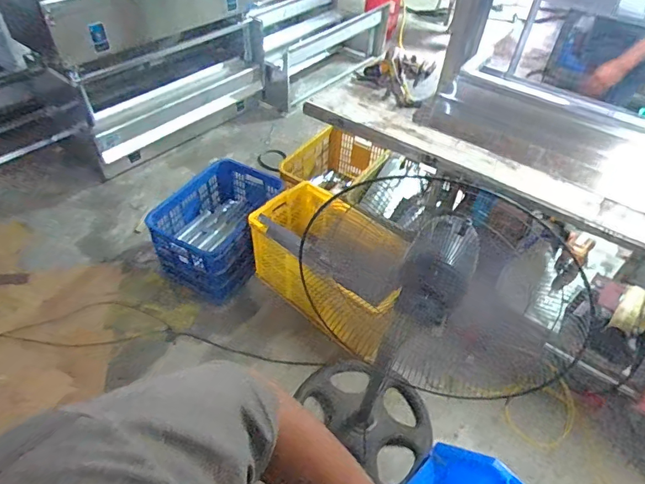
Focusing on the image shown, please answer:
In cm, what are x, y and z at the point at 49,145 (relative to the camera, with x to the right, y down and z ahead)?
(-150.5, -53.2, 241.5)

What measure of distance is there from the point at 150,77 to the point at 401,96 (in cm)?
146.8

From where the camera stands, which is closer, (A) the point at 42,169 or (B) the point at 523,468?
(B) the point at 523,468

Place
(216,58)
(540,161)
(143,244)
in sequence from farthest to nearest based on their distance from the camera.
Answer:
(216,58), (143,244), (540,161)

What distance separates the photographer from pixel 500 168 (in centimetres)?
126.8

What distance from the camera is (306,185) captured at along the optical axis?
1.893 m

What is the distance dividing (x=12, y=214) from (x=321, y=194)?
1.762 meters

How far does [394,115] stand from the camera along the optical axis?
4.903ft

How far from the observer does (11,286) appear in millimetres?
1680

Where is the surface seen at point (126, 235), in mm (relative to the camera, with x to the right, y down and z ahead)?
(-937, -33, 2086)

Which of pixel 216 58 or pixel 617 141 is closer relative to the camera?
pixel 617 141

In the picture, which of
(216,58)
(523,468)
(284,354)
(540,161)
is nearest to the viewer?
(540,161)

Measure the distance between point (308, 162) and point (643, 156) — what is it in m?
1.747

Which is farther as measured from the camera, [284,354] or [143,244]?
[143,244]

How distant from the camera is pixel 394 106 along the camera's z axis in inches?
60.35

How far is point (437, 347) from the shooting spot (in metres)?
1.738

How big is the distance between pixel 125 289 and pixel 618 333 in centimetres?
184.3

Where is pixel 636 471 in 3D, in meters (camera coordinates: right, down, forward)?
(1.039, 0.756, 1.445)

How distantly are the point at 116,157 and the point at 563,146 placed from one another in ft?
7.908

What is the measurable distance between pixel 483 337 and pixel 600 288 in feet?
1.447

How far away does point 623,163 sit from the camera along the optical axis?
2.334 m

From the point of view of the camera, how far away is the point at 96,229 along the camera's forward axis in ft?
6.553

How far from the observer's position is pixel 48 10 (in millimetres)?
1581
